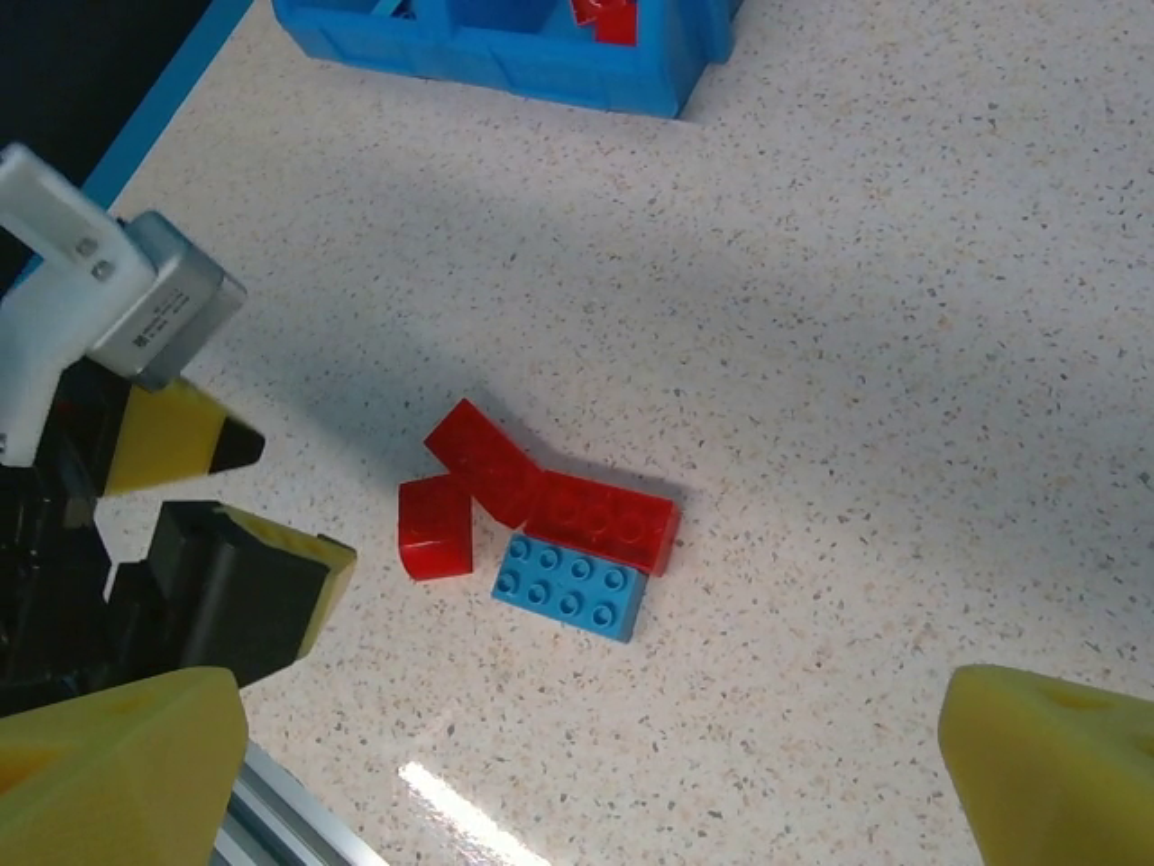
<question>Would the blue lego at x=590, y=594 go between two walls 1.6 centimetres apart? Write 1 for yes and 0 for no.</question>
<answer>0</answer>
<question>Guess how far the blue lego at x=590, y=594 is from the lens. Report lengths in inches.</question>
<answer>About 12.1 inches</answer>
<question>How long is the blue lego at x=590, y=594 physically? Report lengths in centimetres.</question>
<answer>About 6.6 centimetres</answer>
